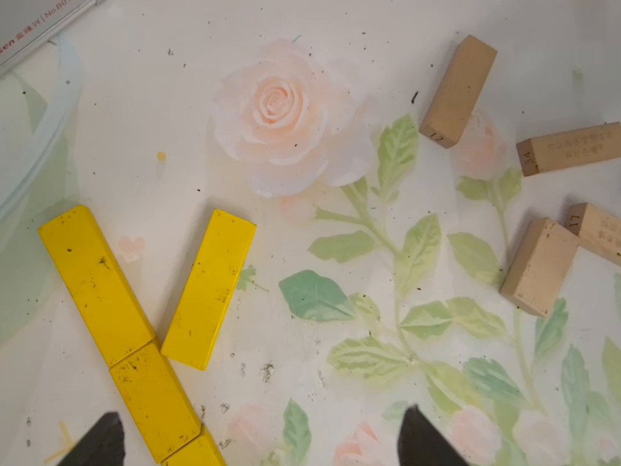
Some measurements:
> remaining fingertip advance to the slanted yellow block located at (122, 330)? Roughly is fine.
about 12 cm
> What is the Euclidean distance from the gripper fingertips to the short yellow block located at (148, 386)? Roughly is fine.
about 16 cm
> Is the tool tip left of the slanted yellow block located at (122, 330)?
no
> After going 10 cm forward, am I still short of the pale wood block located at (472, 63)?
yes
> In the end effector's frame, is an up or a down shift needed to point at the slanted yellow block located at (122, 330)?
down
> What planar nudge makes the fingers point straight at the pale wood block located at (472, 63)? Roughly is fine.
right: 15 cm / up: 5 cm
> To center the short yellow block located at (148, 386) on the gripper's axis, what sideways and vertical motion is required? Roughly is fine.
left: 7 cm / down: 10 cm
